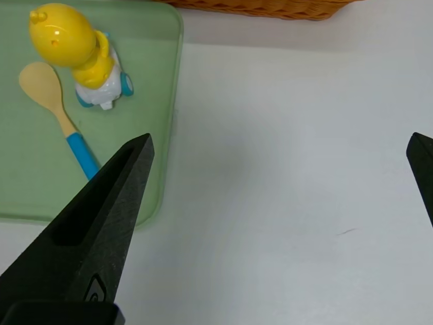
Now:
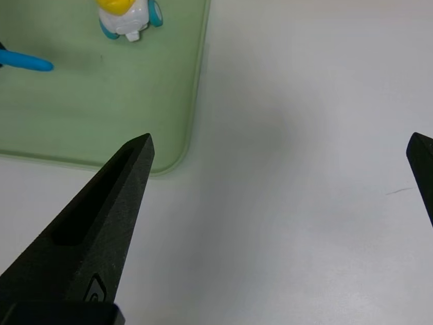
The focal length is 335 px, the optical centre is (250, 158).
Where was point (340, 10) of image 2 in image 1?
[288, 75]
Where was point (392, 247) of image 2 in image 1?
[348, 278]
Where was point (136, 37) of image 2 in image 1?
[109, 106]
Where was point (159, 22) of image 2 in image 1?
[130, 92]
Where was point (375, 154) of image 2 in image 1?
[327, 196]
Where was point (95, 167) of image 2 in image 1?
hidden
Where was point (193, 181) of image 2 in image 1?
[168, 233]
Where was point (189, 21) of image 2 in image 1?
[158, 89]
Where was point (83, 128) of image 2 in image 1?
[62, 190]
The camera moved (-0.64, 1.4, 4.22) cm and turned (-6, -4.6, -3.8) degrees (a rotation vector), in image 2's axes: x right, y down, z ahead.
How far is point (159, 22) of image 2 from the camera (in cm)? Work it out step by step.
In image 1: (130, 92)
Lens distortion: small
With the camera's turn undone = (130, 92) rotated by (6, 4.6, 3.8) degrees = (162, 50)
Disparity in y = 50 - 22 = 28 px
Pixels from centre = 50 - 158 = -108 px
Depth = (focal length × move down - pixels from centre × move ahead) / disparity = (335 × 1.4 - (-108) × 4.22) / 28 = (469 - (-455.76)) / 28 = 924.76 / 28 = 33.0 cm
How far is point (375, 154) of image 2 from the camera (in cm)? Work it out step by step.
In image 1: (327, 196)
Lens distortion: small
With the camera's turn undone = (327, 196) rotated by (6, 4.6, 3.8) degrees = (354, 167)
Disparity in x = 354 - 375 = -21 px
Pixels from centre = 354 - 250 = 104 px
Depth = (focal length × move right - pixels from centre × move ahead) / disparity = (335 × (-0.64) - 104 × 4.22) / (-21) = (-214.4 - 438.88) / (-21) = -653.28 / (-21) = 31.1 cm
